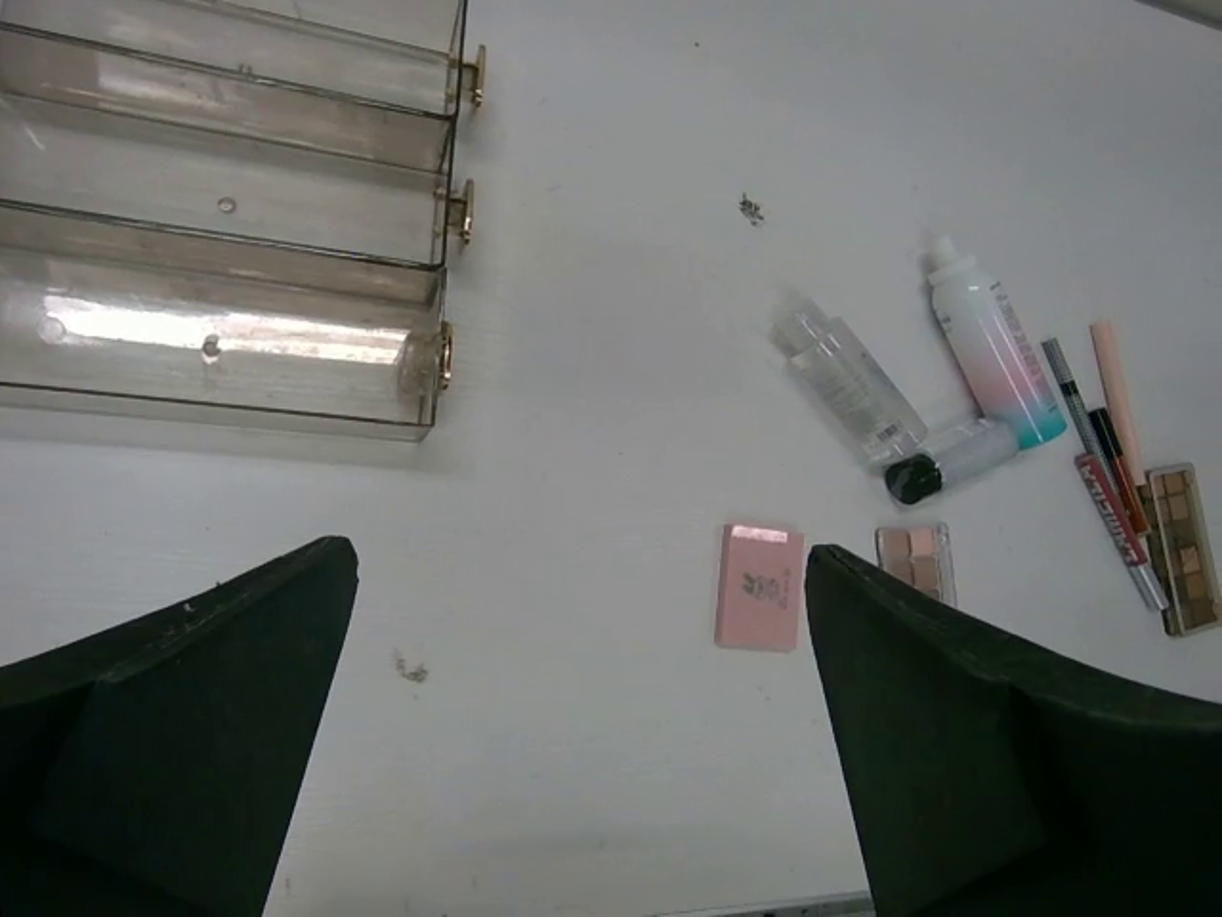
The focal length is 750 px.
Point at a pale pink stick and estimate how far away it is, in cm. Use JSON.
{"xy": [1100, 333], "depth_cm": 57.3}
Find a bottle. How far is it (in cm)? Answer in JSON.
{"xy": [974, 310], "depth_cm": 49.4}
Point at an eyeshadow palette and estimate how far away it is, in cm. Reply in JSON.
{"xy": [913, 554], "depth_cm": 49.8}
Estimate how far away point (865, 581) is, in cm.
11.8
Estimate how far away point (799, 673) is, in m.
0.467
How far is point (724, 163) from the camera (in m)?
0.489
